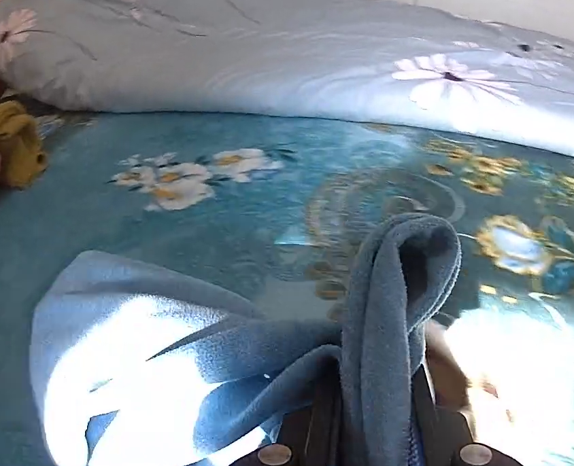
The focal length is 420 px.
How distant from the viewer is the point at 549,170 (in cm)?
48.5

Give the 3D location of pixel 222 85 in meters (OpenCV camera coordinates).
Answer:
(-0.109, -0.232, 0.628)

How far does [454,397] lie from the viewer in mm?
245

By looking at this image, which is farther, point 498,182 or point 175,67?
point 175,67

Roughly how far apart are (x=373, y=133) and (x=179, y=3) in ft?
2.48

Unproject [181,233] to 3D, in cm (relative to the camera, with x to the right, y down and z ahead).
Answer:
(-10.9, -0.1, 41.9)

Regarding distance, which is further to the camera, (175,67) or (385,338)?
(175,67)

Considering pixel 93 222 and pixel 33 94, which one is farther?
pixel 33 94

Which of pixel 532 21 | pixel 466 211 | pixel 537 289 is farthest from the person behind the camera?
pixel 532 21

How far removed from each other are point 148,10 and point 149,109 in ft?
1.44

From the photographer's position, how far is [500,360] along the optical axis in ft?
0.86

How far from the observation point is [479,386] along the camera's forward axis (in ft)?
0.81

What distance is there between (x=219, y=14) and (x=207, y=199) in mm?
798

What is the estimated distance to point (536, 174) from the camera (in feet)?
1.56

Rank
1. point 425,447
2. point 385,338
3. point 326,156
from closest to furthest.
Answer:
1. point 425,447
2. point 385,338
3. point 326,156

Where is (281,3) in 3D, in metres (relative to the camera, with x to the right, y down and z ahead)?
(-0.048, -0.755, 1.231)

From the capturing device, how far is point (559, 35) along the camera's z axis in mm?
1335

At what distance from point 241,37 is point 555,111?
2.235 feet

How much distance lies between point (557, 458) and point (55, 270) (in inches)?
18.46

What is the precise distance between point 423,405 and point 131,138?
64.1cm

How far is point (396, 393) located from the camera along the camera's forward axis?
8.4 centimetres

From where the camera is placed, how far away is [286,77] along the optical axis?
0.63 metres

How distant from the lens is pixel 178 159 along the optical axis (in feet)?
1.82
